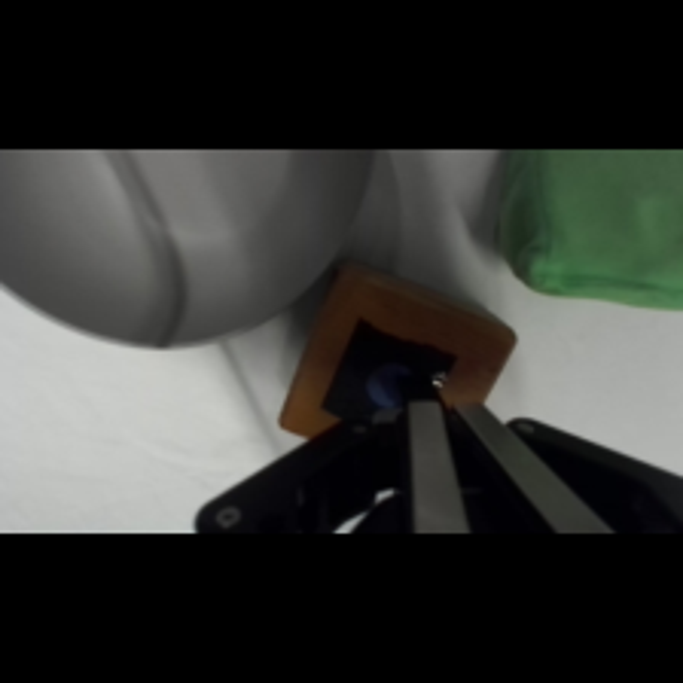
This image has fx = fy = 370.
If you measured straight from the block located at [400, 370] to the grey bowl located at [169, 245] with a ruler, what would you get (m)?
Looks like 0.137 metres.
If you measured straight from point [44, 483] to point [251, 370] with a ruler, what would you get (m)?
Looks like 0.172 metres.
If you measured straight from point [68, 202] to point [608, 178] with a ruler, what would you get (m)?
Looks like 0.239 metres.
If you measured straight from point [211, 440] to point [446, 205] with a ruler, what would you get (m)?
Looks like 0.195 metres.
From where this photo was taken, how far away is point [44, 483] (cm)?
Somewhere near 25.1 centimetres.
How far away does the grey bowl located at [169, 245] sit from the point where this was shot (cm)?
About 19.4 centimetres from the camera.
